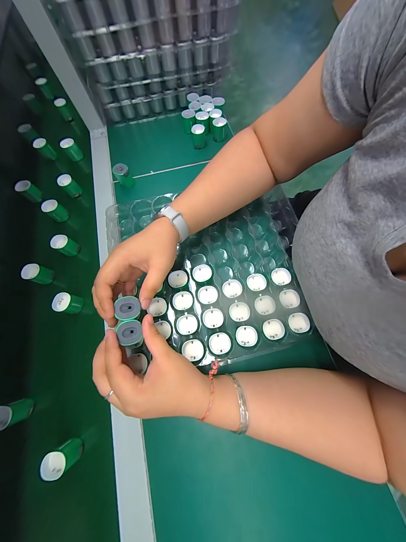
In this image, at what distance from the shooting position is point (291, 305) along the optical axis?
0.289 m

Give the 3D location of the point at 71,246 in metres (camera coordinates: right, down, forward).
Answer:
(-0.249, -0.047, 0.357)

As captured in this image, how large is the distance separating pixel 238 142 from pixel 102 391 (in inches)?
14.55

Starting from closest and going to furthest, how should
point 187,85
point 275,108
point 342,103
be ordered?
point 342,103, point 275,108, point 187,85

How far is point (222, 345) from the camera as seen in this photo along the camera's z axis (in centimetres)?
27.7

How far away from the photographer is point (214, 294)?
0.299 metres

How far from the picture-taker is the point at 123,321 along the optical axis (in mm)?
215

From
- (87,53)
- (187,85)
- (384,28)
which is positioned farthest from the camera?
(187,85)

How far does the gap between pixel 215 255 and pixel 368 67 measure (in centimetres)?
26.4

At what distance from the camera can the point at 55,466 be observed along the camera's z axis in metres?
0.241

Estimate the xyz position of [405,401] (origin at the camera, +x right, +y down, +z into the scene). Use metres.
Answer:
(0.199, 0.128, 0.184)

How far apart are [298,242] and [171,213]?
7.12 inches

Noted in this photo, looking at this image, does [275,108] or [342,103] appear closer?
[342,103]

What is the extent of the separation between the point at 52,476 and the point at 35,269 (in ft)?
0.968

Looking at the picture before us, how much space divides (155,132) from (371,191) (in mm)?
506

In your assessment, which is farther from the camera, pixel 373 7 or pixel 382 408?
pixel 382 408

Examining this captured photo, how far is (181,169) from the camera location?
0.423m

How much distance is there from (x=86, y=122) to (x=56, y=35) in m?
0.136

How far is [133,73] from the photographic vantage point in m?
0.407

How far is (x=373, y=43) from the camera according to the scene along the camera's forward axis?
0.465 feet

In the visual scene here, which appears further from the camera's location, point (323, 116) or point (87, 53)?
point (87, 53)

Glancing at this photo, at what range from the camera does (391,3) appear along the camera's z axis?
12.8 cm

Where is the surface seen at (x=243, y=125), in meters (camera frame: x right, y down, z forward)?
(0.354, -1.269, 1.643)
